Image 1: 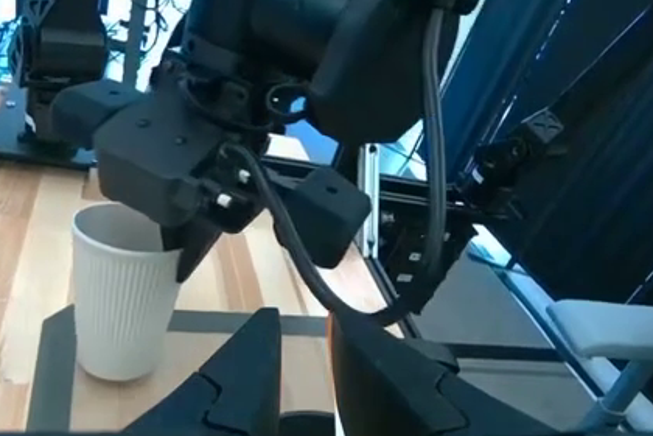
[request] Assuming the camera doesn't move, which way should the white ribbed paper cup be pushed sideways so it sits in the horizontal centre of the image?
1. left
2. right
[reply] 2
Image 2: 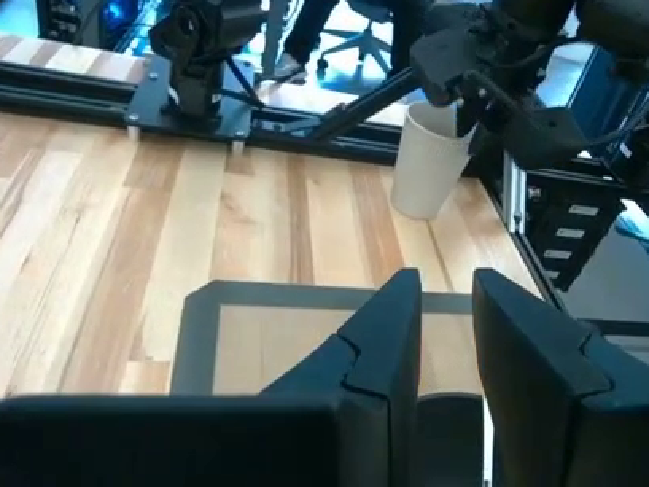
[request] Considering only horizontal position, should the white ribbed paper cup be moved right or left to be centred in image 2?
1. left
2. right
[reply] 1
